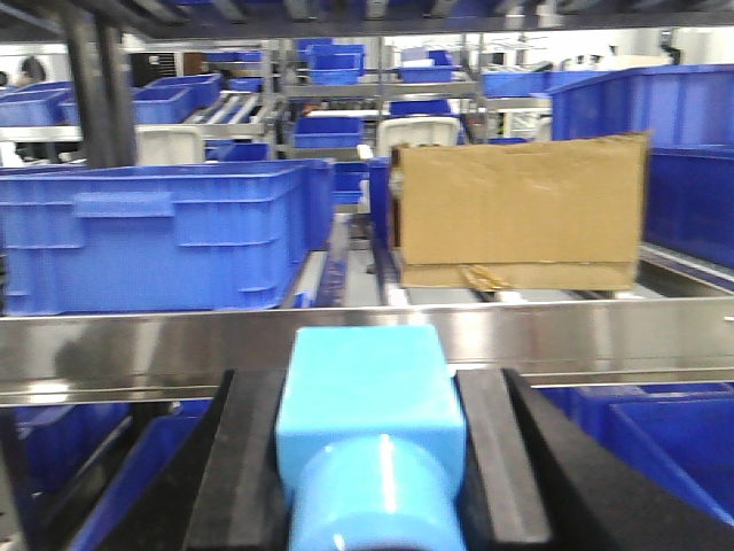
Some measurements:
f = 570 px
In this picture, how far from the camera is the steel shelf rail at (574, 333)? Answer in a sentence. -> Its depth is about 63.4 cm.
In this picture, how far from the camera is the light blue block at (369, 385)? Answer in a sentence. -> Its depth is about 9.8 cm.
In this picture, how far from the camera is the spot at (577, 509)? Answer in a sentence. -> Its depth is about 7.3 cm.
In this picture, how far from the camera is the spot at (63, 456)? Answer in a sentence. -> Its depth is about 144.6 cm.
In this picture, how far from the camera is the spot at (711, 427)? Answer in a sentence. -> Its depth is about 124.6 cm.
